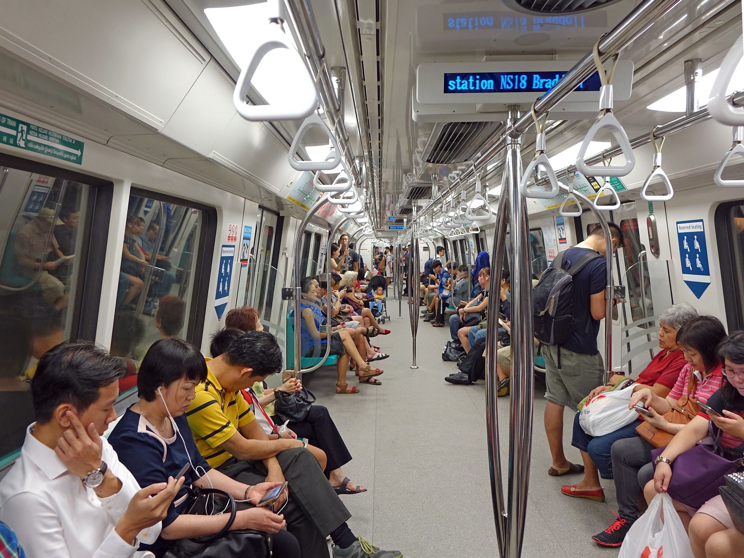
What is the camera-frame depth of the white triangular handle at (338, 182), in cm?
230.9
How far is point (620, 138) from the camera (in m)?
1.46
